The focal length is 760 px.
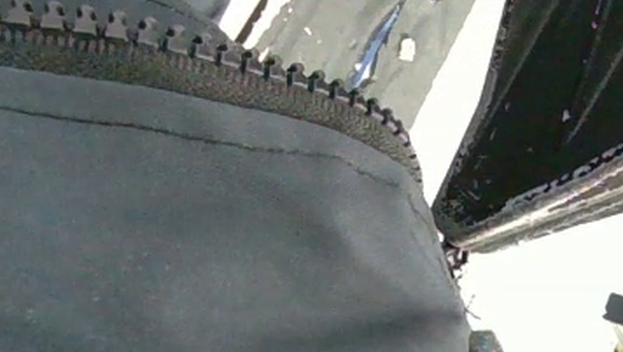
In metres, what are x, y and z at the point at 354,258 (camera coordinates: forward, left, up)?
(0.099, -0.006, -0.011)

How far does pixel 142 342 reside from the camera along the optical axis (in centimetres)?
8.7

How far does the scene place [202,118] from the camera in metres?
0.102

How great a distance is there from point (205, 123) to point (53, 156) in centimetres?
1.8

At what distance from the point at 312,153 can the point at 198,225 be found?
0.061 feet

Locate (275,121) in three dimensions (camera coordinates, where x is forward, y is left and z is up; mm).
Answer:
(105, 4, 7)

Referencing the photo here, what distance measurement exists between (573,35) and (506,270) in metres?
0.396

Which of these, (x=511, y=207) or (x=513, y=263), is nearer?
(x=511, y=207)

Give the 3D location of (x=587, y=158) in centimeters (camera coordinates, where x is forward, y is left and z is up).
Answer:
(13.0, -4.9, 0.3)

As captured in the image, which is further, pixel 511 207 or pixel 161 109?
pixel 511 207

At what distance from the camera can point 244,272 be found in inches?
3.71

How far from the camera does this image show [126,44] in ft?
0.331

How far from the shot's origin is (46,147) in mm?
97

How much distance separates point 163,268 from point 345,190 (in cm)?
2.6

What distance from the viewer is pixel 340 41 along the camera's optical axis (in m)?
0.350

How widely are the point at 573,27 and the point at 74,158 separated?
90mm

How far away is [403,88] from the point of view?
38.5cm

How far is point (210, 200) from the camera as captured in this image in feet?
0.321

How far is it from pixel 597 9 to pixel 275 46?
0.667ft

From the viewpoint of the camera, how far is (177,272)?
0.092 metres

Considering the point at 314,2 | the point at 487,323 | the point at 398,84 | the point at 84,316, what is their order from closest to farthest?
the point at 84,316
the point at 314,2
the point at 398,84
the point at 487,323

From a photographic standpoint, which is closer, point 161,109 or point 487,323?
point 161,109

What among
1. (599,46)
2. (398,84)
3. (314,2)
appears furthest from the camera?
(398,84)
